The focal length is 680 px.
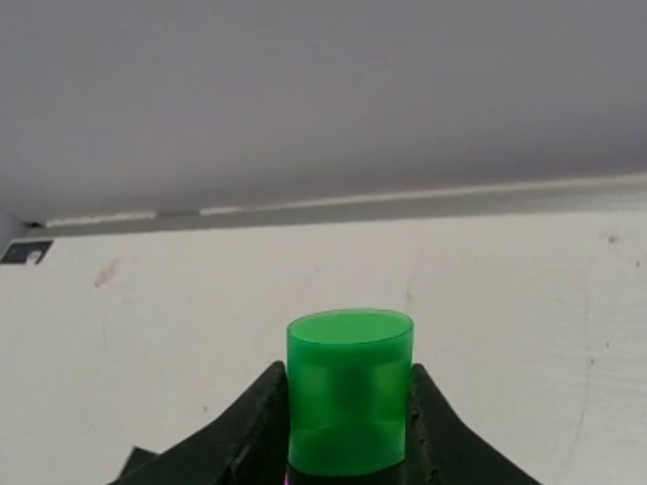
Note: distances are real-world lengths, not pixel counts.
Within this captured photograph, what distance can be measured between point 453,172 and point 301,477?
37.6 centimetres

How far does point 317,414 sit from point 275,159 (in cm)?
44.1

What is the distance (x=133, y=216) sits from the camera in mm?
772

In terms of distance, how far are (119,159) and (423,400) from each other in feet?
1.966

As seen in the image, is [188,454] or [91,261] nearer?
[188,454]

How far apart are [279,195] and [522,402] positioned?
32.5 cm

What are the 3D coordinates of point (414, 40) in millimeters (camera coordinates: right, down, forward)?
(54, -116, 404)

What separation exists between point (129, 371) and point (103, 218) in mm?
273

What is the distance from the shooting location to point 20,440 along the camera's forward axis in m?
0.616

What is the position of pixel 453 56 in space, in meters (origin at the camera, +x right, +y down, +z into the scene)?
(0.076, -0.108, 0.402)

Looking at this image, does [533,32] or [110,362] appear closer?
[533,32]

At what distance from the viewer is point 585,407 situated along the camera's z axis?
12.98 inches

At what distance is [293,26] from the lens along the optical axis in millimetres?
434

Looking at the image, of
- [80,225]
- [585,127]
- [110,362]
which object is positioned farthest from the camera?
[80,225]

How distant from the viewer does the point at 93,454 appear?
542mm

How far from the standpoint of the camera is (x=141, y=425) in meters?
0.529

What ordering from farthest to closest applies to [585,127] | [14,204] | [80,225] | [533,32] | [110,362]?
1. [14,204]
2. [80,225]
3. [110,362]
4. [585,127]
5. [533,32]

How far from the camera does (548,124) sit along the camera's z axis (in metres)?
0.417

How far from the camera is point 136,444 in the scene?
0.519m

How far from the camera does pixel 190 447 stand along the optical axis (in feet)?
0.324

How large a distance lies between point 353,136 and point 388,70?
0.078 meters

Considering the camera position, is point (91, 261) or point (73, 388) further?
point (91, 261)

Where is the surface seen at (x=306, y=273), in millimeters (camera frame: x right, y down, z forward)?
(-12, 25, 524)
